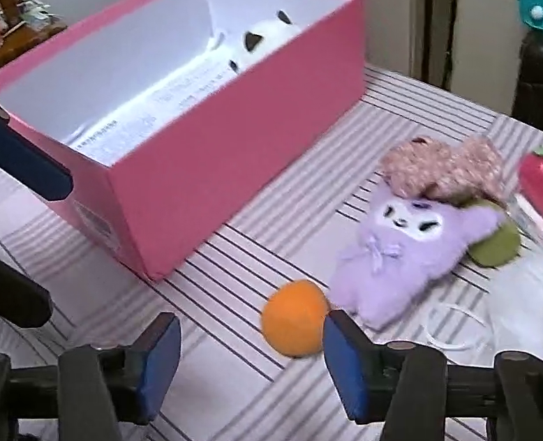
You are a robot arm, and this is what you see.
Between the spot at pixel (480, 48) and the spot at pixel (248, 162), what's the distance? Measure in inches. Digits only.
36.1

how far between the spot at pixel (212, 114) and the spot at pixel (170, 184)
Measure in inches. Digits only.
2.0

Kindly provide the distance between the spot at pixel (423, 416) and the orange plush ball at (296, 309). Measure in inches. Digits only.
7.9

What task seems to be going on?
Picking up toys, perhaps to put in the box.

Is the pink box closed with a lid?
No, it's open.

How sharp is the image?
The image is somewhat soft, with little fine detail.

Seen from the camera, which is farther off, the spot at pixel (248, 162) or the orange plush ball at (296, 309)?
spot at pixel (248, 162)

